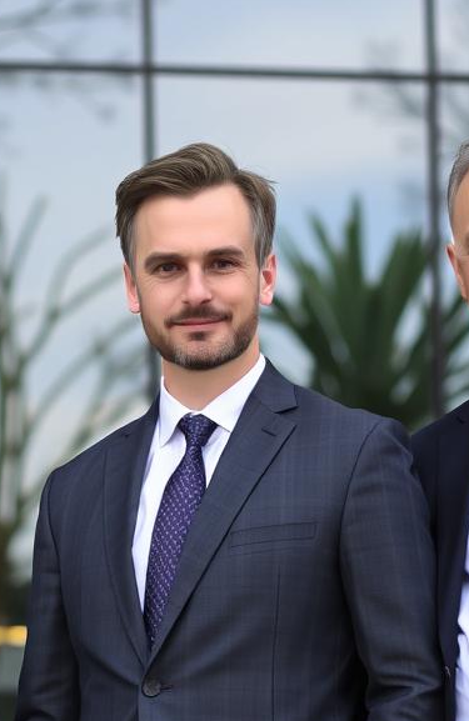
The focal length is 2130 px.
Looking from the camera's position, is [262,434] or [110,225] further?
[110,225]

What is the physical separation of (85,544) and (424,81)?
5.71m

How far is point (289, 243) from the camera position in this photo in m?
8.54

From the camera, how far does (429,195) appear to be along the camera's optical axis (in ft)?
28.3

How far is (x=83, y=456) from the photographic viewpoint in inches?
135

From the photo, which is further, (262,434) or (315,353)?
(315,353)

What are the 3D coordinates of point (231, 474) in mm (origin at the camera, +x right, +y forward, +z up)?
(-4, 3172, -170)

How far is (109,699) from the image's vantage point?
124 inches

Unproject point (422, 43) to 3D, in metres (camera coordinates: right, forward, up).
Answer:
(0.77, 8.76, 1.30)

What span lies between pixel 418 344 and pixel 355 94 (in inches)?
42.6

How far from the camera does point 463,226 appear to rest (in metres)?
3.33

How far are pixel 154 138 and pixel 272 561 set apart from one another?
18.1 feet

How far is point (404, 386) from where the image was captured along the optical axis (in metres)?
8.32

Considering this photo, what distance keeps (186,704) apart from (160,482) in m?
0.39

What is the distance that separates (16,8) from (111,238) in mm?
1022

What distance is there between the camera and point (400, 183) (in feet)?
28.3

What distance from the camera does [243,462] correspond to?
3175mm

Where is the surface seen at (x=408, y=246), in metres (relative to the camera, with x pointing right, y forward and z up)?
(0.70, 8.57, 0.46)

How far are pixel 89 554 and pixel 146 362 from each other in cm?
514

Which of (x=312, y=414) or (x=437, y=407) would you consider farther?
(x=437, y=407)

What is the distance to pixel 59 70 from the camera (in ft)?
28.0
